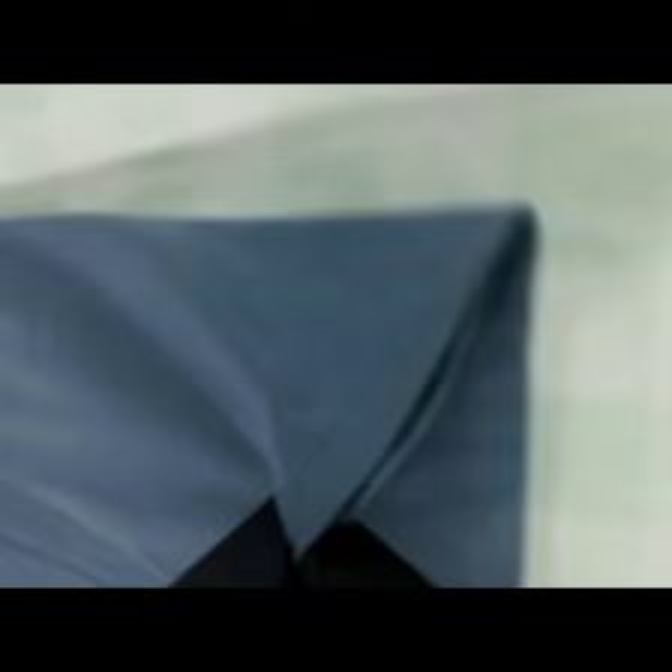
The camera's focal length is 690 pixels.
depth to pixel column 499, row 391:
220 millimetres.
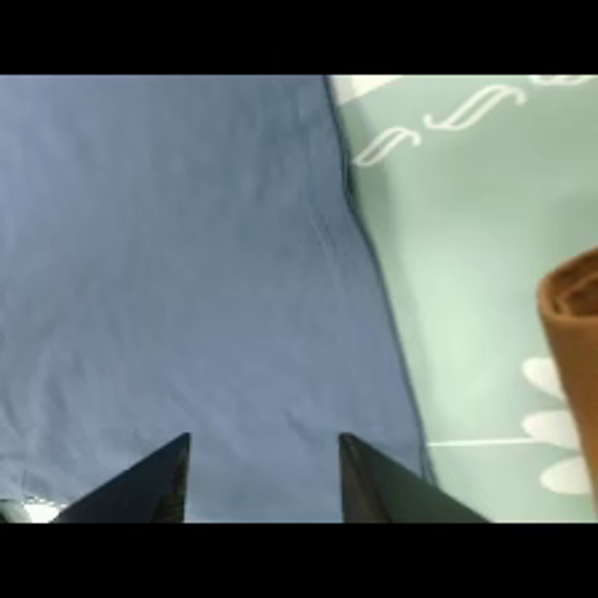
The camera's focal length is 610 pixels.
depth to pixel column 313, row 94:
234 millimetres.
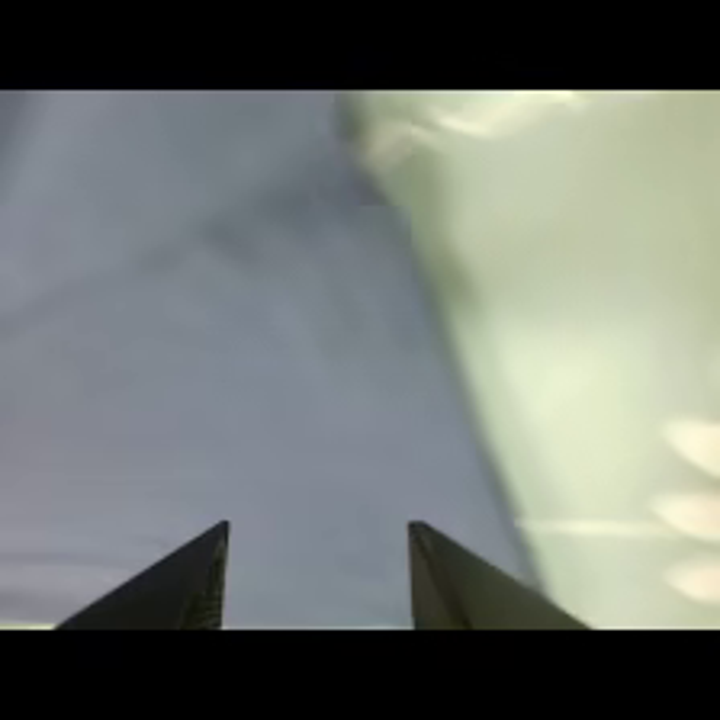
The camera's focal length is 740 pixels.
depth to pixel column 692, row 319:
179 millimetres.
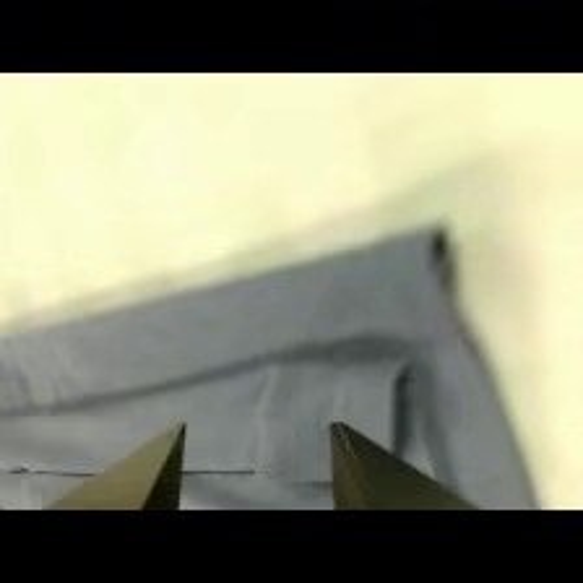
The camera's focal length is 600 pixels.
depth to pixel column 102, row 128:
296 millimetres.
